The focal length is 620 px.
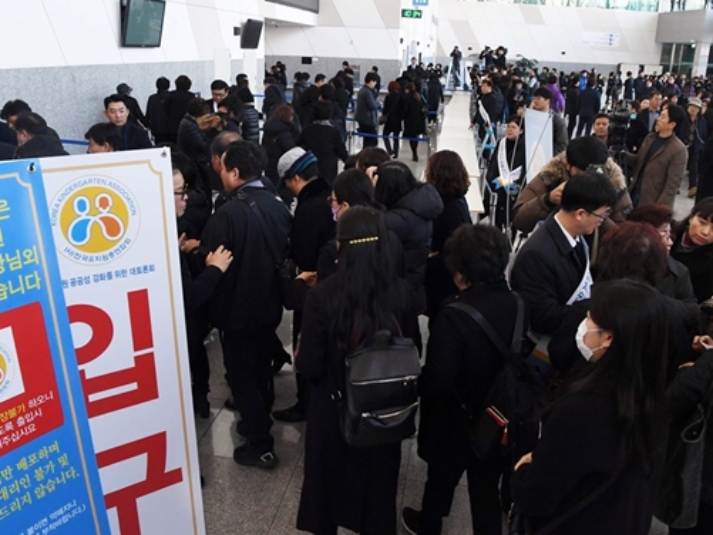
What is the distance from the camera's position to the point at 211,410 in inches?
147

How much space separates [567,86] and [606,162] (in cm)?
1309

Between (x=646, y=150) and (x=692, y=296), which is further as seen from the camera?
(x=646, y=150)

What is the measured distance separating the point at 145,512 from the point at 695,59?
33713 mm

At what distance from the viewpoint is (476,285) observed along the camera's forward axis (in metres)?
2.20

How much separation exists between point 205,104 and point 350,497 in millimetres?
4740

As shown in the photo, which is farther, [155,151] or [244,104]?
[244,104]

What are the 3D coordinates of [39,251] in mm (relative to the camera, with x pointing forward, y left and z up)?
(1710, 866, 45)

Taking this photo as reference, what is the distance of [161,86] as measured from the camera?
7.63 m

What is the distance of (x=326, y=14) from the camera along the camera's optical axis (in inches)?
766

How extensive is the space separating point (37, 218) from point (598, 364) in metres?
1.53

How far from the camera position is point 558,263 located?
2.55 meters

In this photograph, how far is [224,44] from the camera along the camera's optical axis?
1182 centimetres

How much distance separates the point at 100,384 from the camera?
2.02 m

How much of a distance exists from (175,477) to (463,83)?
2611 cm

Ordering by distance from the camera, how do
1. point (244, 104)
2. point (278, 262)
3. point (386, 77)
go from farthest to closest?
point (386, 77), point (244, 104), point (278, 262)

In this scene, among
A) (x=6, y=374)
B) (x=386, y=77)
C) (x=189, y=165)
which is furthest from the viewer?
(x=386, y=77)

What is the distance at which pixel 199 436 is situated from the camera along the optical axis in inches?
138

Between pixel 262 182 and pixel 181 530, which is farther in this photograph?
pixel 262 182

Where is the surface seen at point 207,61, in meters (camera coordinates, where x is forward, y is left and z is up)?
(11.16, 2.68, 3.70)

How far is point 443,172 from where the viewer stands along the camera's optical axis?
340 cm

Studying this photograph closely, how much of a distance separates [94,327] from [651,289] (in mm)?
1639

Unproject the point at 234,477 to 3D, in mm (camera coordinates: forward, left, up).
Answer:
(3169, 619, -1064)
